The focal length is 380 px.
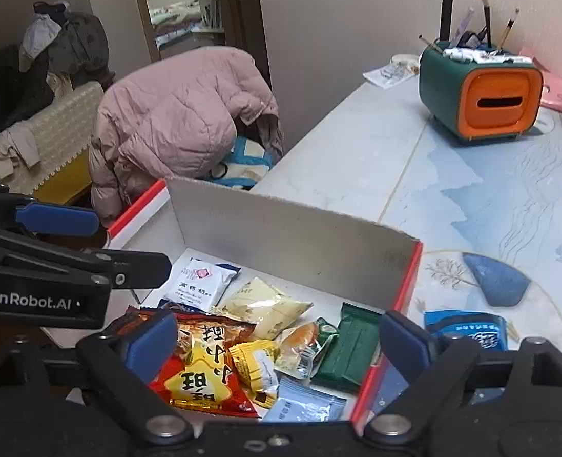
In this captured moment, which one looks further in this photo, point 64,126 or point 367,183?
point 64,126

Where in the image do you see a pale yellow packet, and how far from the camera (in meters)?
(263,305), 0.345 meters

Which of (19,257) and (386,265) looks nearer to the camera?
(19,257)

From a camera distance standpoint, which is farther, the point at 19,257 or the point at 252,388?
the point at 252,388

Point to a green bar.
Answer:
(350, 351)

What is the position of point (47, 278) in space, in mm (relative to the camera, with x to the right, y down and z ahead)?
(-75, 16, 105)

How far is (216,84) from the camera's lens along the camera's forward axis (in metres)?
1.015

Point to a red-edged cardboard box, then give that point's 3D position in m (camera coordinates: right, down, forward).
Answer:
[288, 231], at (0.007, 0.002, 0.367)

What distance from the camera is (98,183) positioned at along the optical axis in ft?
3.432

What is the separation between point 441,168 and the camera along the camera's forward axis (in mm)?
540

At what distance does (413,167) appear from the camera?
1.798 ft

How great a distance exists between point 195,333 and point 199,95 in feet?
2.707

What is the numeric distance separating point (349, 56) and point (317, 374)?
3.424 feet

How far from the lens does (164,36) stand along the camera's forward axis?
2920 millimetres

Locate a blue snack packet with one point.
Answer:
(466, 331)

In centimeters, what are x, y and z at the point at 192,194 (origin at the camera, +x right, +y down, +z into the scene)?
(-9.4, -3.7, 39.9)

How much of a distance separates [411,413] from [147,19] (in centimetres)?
225.9

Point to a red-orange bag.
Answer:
(200, 364)

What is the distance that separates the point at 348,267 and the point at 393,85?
0.576m

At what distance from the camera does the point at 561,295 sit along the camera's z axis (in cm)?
34.6

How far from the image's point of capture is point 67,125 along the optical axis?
150.5cm

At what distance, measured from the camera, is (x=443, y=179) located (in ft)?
1.707

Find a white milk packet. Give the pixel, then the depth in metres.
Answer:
[199, 282], 0.402 metres
